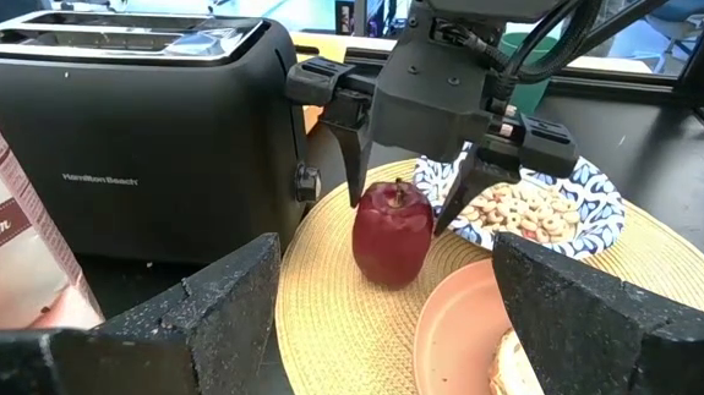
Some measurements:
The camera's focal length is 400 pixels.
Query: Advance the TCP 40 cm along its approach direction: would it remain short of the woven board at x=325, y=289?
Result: No
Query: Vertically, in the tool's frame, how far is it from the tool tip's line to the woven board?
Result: Down 13.6 cm
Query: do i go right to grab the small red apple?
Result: Yes
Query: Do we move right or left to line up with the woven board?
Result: Left
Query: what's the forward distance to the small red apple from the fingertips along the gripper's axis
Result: About 15.2 cm
